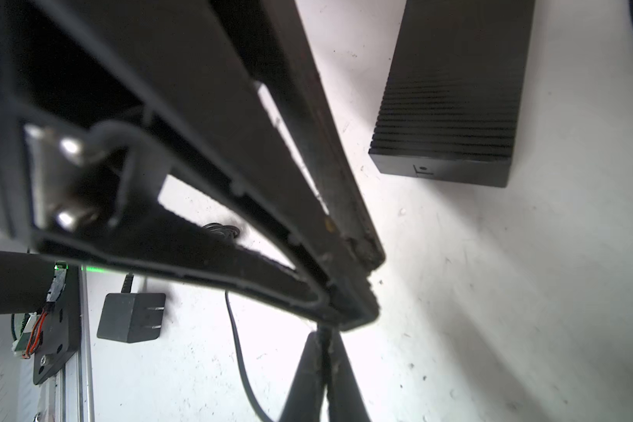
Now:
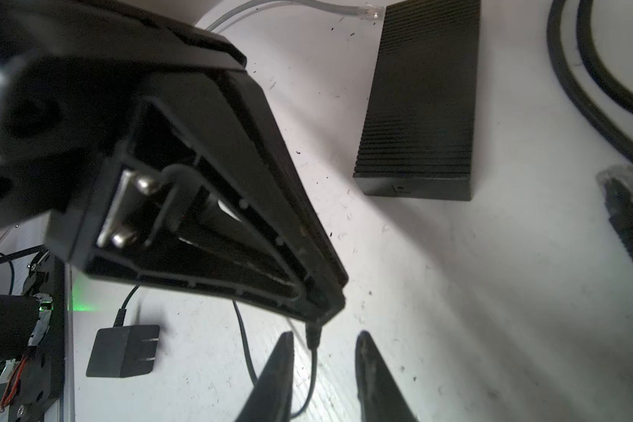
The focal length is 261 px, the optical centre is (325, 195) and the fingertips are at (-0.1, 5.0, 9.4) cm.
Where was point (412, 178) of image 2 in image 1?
[439, 159]
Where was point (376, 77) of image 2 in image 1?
[401, 33]
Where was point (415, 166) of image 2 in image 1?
[444, 145]
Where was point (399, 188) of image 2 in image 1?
[421, 169]
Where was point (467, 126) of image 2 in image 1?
[512, 97]
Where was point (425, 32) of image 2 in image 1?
out of view
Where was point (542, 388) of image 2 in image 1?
[572, 407]
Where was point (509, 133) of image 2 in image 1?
[561, 107]
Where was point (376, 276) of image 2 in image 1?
[388, 265]
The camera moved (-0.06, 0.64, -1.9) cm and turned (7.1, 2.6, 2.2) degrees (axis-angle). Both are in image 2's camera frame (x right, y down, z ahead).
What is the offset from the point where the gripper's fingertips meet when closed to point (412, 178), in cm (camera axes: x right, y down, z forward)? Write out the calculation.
Same point in image 1: (439, 159)
Lens distortion: small
Without the rotation = (439, 159) rotated by (-7.1, -2.6, -2.2) degrees = (423, 188)
Parallax in x = 423 - 412 = 11 px
Pixels from centre = 423 - 325 = 98 px
Depth = (focal length * move right - pixels from centre * move ahead) / parallax = (261 * (-0.06) - 98 * (-1.9)) / 11 = (-15.66 - (-186.2)) / 11 = 170.54 / 11 = 15.5 cm
Right of the camera = (x - centre x) * depth / focal length = (412 - 325) * 15.5 / 261 = 5.2 cm
Down from the camera = (y - centre y) * depth / focal length = (178 - 195) * 15.5 / 261 = -1.0 cm
Offset = (right, down, depth) - fingertips = (5.2, -1.0, 15.5) - (-0.1, 5.0, 9.4) = (5.3, -6.0, 6.1) cm
Between the fingers? no
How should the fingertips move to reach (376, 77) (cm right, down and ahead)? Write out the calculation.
Same point in image 1: (401, 33)
Lens distortion: small
Without the rotation = (401, 33) rotated by (-7.1, -2.6, -2.2) degrees = (379, 74)
Parallax in x = 379 - 376 = 3 px, too small to triangulate
Depth by eye: about 18.5 cm
Right of the camera: about 3.6 cm
Down from the camera: about -7.8 cm
Offset = (right, down, depth) - fingertips = (3.6, -7.8, 18.5) - (-0.1, 5.0, 9.4) = (3.7, -12.8, 9.1) cm
Between the fingers? no
